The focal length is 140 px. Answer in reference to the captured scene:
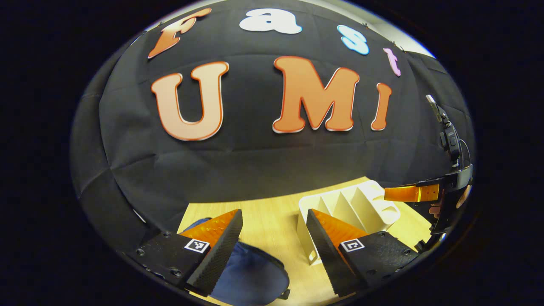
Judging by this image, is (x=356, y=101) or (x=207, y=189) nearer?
(x=356, y=101)

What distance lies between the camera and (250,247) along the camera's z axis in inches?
14.40

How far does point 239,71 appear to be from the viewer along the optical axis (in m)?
0.33

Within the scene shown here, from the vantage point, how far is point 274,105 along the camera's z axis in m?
0.41

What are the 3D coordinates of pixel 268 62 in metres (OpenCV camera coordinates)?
(-0.009, -0.330, 0.328)

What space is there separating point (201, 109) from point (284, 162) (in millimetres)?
391

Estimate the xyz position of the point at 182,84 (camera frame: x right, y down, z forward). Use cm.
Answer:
(-29.6, -27.2, 32.0)

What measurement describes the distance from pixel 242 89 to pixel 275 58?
0.16 m

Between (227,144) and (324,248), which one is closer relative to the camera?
(324,248)

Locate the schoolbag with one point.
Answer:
[250,276]

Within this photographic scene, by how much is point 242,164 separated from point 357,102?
1.812ft

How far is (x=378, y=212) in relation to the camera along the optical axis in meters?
0.31

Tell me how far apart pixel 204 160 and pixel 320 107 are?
49.9 centimetres

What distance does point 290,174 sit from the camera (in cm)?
59.1

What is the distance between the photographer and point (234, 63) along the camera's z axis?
0.32m

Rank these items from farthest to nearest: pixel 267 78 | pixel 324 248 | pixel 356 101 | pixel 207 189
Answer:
1. pixel 207 189
2. pixel 356 101
3. pixel 267 78
4. pixel 324 248

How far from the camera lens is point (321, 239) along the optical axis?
0.295ft

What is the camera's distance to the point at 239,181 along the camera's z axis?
1.892 feet
